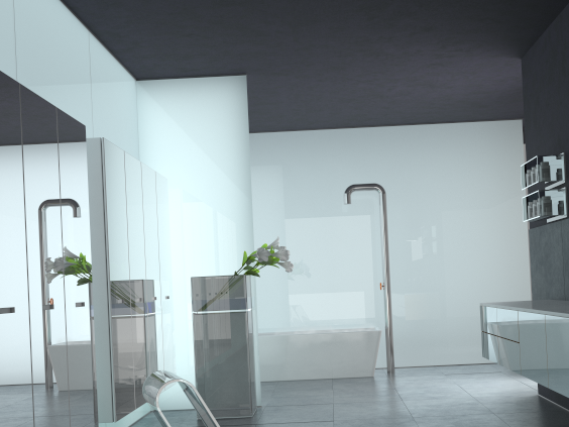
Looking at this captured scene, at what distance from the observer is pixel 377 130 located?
14054 millimetres

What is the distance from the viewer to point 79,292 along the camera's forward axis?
240 inches

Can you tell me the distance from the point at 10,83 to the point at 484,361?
10260mm

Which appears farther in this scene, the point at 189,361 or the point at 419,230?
the point at 419,230

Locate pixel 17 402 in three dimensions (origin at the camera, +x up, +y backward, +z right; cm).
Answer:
(-101, -479, -143)

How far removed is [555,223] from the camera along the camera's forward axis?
880 cm

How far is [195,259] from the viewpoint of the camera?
10.2m

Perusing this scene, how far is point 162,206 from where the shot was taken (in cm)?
941

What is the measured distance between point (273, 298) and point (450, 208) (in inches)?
122

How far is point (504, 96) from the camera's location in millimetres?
12209

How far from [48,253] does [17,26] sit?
1.86 m

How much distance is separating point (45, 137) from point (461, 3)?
4156mm

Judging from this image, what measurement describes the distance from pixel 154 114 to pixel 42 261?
5160 millimetres

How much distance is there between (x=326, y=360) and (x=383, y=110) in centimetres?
366

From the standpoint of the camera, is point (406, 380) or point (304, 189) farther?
point (304, 189)

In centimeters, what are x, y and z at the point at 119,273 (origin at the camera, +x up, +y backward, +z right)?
(-49, -730, -134)

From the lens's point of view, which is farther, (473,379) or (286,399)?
(473,379)

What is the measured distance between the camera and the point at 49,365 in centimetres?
537

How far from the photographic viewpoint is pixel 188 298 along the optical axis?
10.2 meters

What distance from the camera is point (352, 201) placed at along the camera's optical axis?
14.0 meters

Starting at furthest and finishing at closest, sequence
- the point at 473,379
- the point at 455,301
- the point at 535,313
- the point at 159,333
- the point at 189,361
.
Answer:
1. the point at 455,301
2. the point at 473,379
3. the point at 189,361
4. the point at 159,333
5. the point at 535,313

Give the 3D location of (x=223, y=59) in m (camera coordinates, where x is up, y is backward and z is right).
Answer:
(1.63, -9.64, -0.64)

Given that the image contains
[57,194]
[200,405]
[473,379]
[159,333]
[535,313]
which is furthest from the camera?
[473,379]
